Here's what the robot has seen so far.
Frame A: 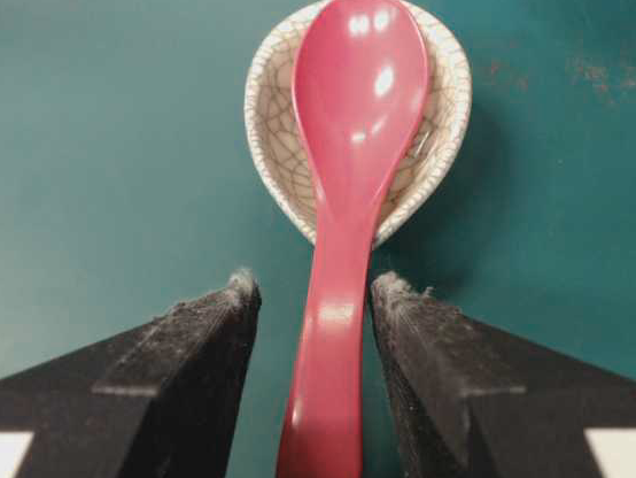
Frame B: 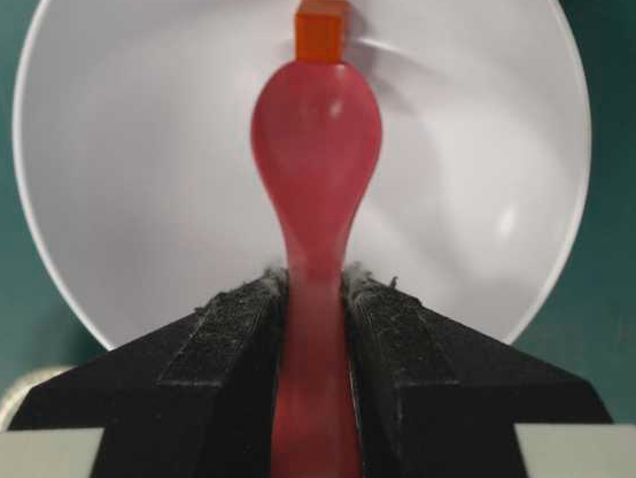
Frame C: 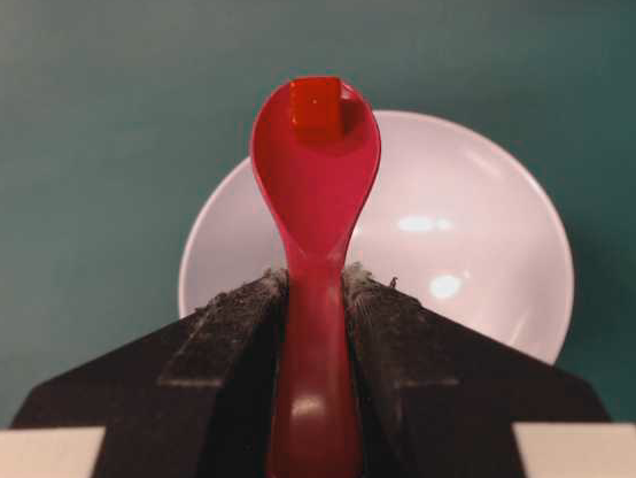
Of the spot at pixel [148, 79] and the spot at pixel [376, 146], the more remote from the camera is the spot at pixel [148, 79].
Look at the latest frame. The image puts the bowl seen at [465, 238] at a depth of 34 cm.
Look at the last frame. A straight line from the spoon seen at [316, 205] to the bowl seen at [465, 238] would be 19 cm long.
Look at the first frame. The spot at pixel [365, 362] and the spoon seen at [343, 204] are 4 cm apart.
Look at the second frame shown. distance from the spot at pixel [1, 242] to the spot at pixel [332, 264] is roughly 18 cm
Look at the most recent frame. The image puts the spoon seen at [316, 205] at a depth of 17 cm.
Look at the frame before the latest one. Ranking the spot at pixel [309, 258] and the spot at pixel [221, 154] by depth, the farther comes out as the spot at pixel [221, 154].
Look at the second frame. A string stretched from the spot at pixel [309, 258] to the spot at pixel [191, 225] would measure 9 cm.
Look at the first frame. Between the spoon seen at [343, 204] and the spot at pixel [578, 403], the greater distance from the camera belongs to the spoon seen at [343, 204].
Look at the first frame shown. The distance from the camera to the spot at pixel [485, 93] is 24 cm.
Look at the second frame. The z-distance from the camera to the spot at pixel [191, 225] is 25 cm.
